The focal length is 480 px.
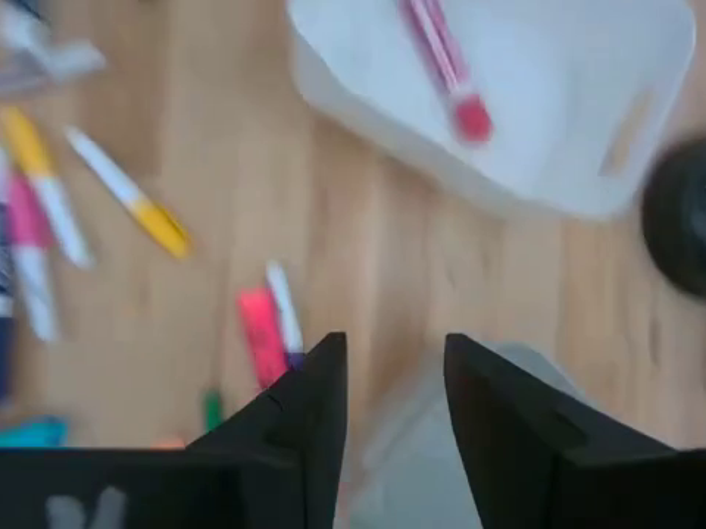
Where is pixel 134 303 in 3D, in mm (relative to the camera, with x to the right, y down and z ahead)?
(-122, 22, 265)

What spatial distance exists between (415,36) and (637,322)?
250 mm

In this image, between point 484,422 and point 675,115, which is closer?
point 484,422

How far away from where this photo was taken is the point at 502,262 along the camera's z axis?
12.41 inches

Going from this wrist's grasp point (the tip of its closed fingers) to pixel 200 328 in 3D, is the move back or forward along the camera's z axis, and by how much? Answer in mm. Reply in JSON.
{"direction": "forward", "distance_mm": 163}

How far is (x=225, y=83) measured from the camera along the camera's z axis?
0.918 ft

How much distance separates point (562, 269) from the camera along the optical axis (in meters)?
0.33

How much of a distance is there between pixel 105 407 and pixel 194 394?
0.05 m

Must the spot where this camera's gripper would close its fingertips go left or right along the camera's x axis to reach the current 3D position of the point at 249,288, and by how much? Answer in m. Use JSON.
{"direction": "left", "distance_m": 0.071}

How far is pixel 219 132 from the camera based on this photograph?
0.913 ft

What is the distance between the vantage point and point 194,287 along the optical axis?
0.27 meters

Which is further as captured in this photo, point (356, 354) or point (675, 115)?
point (675, 115)

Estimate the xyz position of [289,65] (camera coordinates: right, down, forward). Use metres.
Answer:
(-0.039, -0.120, 0.288)

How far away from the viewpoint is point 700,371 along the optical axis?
13.71 inches

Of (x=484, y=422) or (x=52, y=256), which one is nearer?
(x=484, y=422)

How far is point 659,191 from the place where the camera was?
13.06 inches

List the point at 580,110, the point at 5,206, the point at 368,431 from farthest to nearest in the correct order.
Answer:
the point at 580,110
the point at 368,431
the point at 5,206

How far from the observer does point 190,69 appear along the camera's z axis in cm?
27.6

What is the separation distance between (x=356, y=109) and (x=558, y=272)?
17.3cm

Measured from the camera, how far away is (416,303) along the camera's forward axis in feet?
0.99

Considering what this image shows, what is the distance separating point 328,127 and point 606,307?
0.23 meters

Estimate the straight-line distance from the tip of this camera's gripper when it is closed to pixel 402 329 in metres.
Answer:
0.19

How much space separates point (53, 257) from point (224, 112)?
0.406ft

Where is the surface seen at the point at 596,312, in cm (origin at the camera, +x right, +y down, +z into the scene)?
(16.9, 3.3, 33.0)

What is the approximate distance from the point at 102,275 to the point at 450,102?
0.769 ft

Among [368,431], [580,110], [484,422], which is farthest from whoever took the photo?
[580,110]

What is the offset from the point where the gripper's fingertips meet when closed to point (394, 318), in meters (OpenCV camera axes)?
(0.016, 0.014, 0.189)
